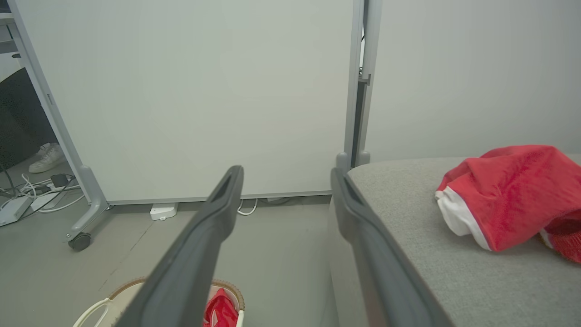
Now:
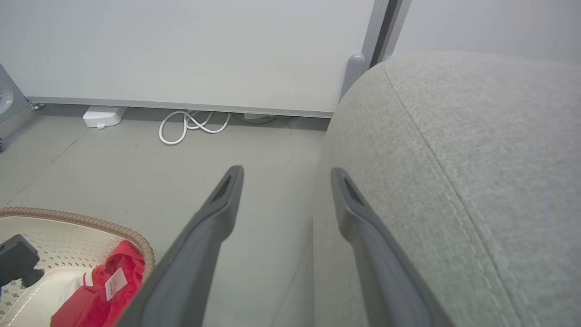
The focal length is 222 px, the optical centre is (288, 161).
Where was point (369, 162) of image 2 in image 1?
hidden
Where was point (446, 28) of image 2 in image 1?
[395, 130]
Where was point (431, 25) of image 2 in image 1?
[385, 130]
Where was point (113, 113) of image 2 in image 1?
[172, 208]
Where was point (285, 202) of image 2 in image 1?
[307, 261]
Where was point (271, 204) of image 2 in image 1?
[298, 264]
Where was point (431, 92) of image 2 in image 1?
[369, 190]
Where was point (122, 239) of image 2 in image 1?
[219, 287]
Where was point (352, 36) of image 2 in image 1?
[336, 143]
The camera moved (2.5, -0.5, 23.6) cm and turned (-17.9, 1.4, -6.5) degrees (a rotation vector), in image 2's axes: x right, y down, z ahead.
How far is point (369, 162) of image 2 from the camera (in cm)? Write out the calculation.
Same point in image 1: hidden, so can't triangulate
Depth by eye ≈ 16.6 cm
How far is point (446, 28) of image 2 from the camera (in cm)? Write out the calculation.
Same point in image 1: (395, 130)
Lens distortion: too large to triangulate
Depth by eye ≈ 46.4 cm
